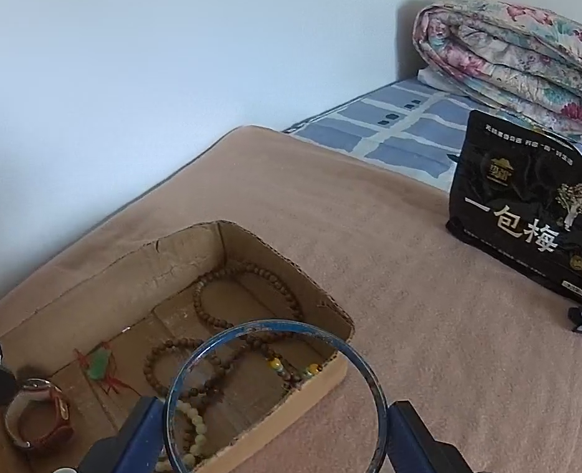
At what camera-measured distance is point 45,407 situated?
0.230 meters

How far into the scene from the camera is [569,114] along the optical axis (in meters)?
0.769

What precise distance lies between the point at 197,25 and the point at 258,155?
0.210 m

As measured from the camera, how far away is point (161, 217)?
44.2 centimetres

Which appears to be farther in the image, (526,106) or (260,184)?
(526,106)

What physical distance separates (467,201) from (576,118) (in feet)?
2.386

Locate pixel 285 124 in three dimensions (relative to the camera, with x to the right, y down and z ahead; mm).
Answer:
(-9, -211, 702)

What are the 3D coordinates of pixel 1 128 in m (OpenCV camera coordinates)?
(-0.289, -0.126, 0.300)

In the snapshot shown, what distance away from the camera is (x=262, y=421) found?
18.9cm

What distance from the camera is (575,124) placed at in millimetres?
775

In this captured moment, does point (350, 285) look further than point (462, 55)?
No

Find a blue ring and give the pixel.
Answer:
[371,379]

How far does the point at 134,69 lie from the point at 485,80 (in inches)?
33.89

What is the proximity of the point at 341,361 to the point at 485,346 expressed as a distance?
15.3cm

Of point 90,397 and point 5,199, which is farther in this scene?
point 5,199

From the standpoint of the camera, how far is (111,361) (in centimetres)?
27.8

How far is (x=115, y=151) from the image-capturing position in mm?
436

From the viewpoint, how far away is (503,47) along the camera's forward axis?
31.48 inches
